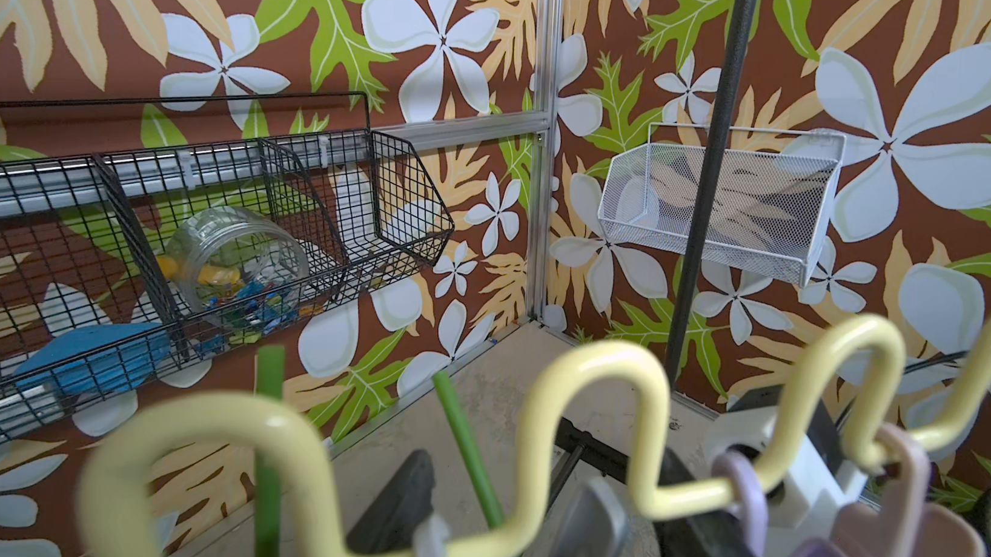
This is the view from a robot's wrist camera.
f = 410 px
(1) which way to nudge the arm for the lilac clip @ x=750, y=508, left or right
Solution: right
